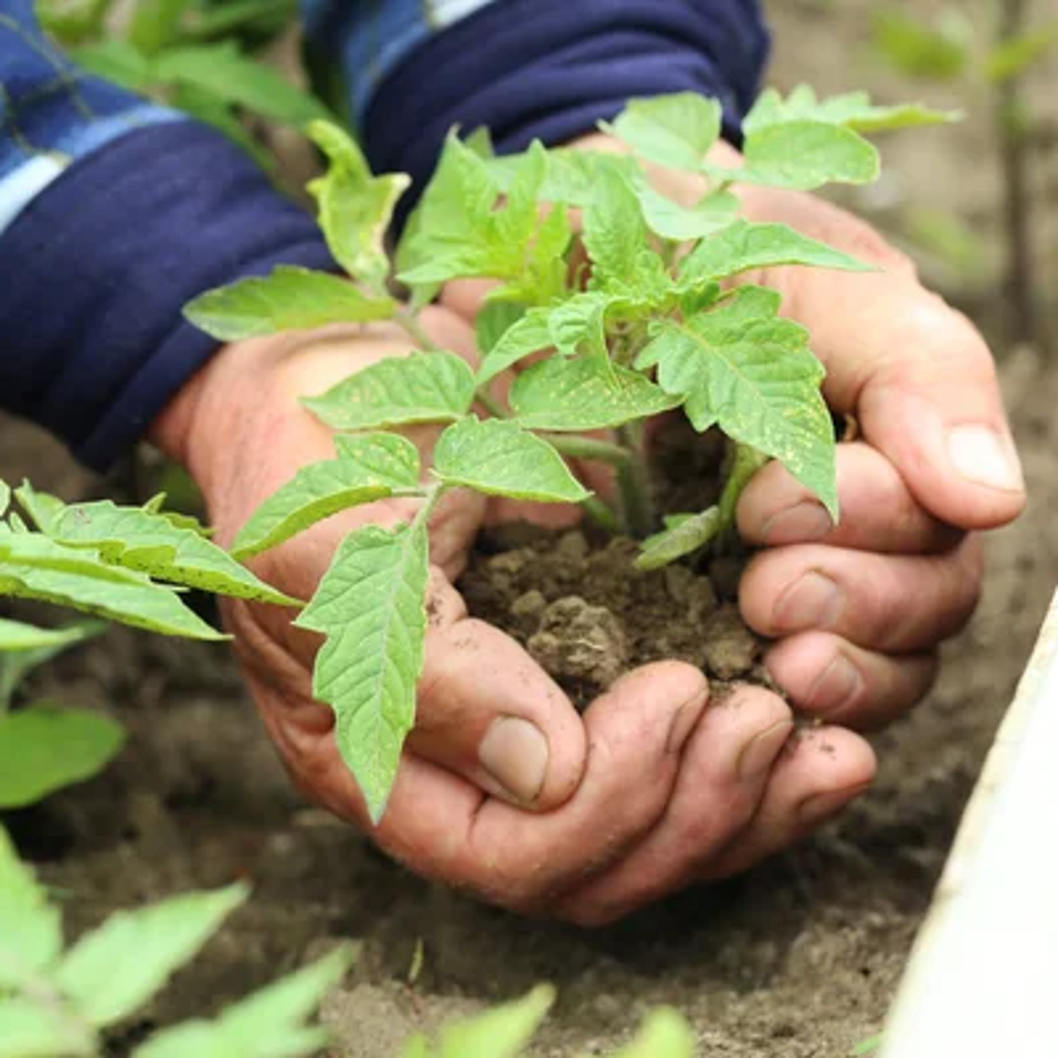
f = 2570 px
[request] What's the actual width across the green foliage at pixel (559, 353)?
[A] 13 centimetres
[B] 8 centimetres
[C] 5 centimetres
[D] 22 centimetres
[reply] A
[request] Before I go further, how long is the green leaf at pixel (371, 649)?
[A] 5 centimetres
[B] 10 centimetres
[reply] A
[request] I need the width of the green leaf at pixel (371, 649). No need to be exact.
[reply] 2 centimetres.
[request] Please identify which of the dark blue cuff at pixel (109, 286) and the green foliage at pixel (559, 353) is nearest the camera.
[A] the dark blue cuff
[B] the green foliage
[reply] B
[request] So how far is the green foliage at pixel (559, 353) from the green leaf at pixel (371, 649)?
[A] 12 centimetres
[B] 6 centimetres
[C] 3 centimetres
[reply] B
